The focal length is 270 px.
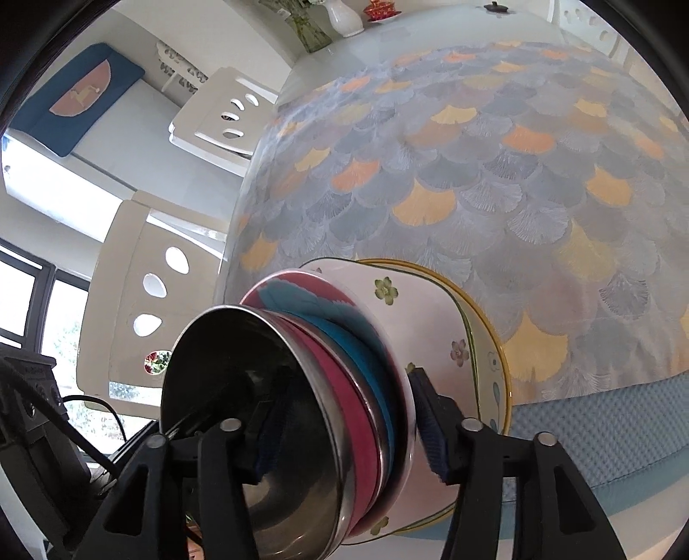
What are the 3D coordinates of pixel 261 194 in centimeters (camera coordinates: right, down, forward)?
(-12.1, -15.8, 34.0)

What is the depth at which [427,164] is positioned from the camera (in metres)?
0.225

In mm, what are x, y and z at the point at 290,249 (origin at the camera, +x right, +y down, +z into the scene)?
(-60, -60, 276)

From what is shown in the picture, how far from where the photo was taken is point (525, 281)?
0.159 m

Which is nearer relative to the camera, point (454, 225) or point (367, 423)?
point (367, 423)

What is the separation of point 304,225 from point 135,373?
1.108 ft

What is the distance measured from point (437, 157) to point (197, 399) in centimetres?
28.0

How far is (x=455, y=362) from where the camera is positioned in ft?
0.411

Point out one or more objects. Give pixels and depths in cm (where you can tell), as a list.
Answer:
- pink bowl (340, 388): 7.9 cm
- plate (435, 310): 13.7 cm
- blue mat (603, 431)
- steel bowl (241, 379): 13.2 cm

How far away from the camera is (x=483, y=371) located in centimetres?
12.1

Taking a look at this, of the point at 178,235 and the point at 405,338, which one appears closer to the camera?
the point at 405,338

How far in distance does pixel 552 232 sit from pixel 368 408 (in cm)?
19.2

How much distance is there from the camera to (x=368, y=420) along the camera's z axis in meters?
0.080

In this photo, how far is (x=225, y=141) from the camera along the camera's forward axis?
461 mm

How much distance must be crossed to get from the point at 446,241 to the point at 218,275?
0.299 m

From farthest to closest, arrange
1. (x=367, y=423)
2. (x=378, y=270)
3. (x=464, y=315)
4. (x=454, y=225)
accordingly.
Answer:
(x=454, y=225), (x=378, y=270), (x=464, y=315), (x=367, y=423)

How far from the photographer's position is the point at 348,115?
0.313m

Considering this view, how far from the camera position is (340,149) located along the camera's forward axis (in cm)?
29.2
